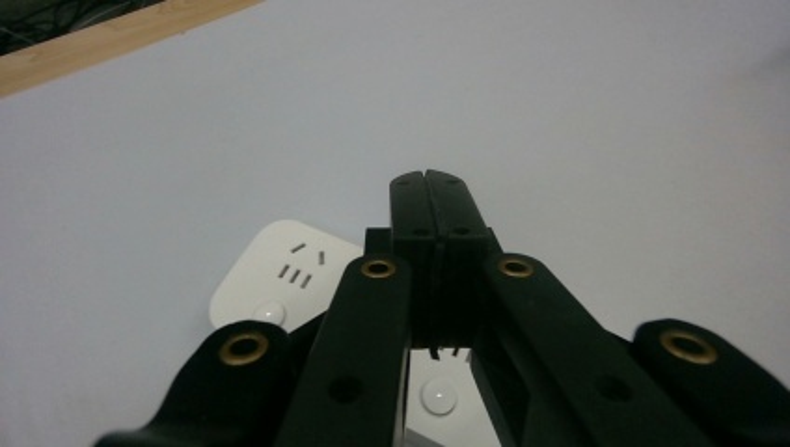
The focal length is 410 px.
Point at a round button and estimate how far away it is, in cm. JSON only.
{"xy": [440, 395], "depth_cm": 17.1}
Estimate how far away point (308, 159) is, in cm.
28.4
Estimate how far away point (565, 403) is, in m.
0.05
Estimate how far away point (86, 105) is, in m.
0.32
